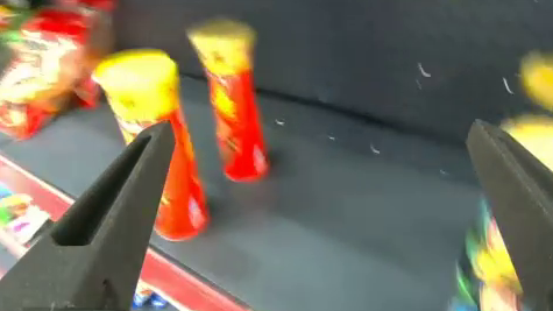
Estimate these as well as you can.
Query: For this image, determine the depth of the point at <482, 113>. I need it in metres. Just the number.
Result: 0.503
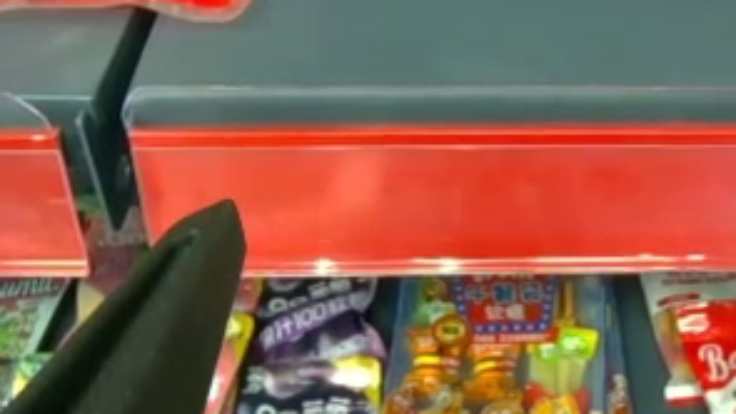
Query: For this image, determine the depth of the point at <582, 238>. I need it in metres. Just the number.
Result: 0.208
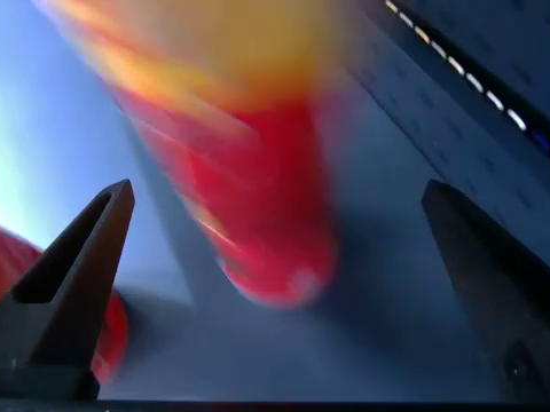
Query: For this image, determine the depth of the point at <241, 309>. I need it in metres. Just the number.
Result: 0.213
